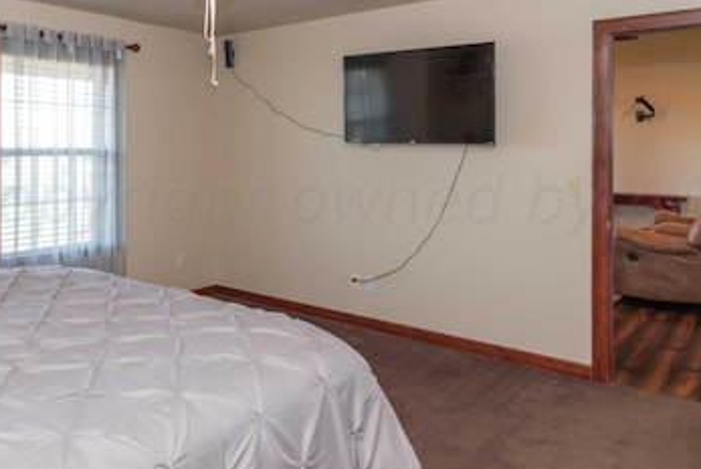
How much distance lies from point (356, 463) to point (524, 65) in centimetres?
292

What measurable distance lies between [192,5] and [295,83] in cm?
113

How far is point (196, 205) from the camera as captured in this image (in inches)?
211

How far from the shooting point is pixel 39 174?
401 cm

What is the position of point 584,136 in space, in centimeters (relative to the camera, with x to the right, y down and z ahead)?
(132, -58, 399)

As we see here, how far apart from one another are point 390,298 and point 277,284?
104 centimetres

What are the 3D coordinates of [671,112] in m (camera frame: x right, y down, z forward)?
(3.94, -1.57, 8.86)

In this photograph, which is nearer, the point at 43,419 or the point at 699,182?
the point at 43,419

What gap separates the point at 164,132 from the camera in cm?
496

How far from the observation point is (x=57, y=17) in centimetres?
407

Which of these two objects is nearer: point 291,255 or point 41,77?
point 41,77

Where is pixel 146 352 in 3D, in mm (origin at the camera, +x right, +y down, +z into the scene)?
(-637, 368, 1931)

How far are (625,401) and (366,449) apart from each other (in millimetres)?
2176

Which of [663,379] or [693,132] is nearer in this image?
[663,379]

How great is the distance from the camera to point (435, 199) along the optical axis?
14.9 feet

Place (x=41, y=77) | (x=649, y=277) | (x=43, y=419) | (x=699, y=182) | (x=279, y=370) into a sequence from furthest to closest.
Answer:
(x=699, y=182), (x=649, y=277), (x=41, y=77), (x=279, y=370), (x=43, y=419)

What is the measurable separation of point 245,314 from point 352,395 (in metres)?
0.56

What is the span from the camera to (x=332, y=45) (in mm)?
4813

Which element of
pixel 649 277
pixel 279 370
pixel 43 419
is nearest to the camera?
pixel 43 419

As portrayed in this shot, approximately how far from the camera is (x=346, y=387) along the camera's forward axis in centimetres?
206

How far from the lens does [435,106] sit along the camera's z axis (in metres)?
4.31

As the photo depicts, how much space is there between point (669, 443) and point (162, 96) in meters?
3.93

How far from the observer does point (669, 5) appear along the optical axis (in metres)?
3.68
